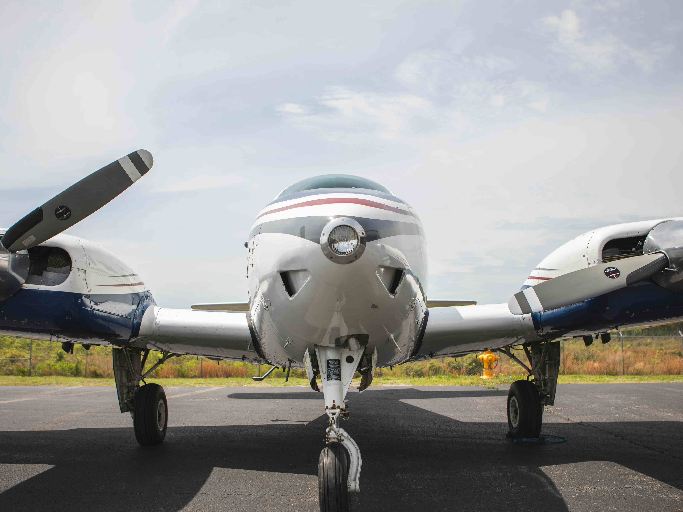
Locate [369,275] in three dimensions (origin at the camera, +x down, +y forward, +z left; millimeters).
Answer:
(158, 3792, -220)

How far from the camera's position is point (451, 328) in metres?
6.54

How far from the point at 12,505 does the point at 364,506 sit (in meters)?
3.32

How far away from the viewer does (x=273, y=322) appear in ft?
14.9

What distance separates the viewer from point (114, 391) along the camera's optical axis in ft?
54.2

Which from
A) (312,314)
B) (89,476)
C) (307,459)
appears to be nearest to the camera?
(312,314)

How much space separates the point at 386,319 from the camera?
4.29m

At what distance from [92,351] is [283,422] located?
80.0 ft

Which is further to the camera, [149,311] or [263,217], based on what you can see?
[149,311]

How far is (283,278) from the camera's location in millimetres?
4067

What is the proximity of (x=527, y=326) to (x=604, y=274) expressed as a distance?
182 cm

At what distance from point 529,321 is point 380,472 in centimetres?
291

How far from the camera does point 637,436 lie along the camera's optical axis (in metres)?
7.97

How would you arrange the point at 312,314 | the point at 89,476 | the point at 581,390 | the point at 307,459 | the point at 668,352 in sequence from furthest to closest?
1. the point at 668,352
2. the point at 581,390
3. the point at 307,459
4. the point at 89,476
5. the point at 312,314

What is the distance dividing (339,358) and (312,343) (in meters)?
0.34

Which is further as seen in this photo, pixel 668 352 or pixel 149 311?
pixel 668 352

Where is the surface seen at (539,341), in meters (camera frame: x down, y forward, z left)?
(1.32, 7.44, -3.03)

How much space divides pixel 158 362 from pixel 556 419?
804cm

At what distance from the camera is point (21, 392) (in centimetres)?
1577

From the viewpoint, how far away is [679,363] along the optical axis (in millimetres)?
24236

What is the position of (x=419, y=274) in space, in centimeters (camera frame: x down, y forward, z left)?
(17, 451, -73)

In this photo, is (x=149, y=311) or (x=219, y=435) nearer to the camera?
(x=149, y=311)

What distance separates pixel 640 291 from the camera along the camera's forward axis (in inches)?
224
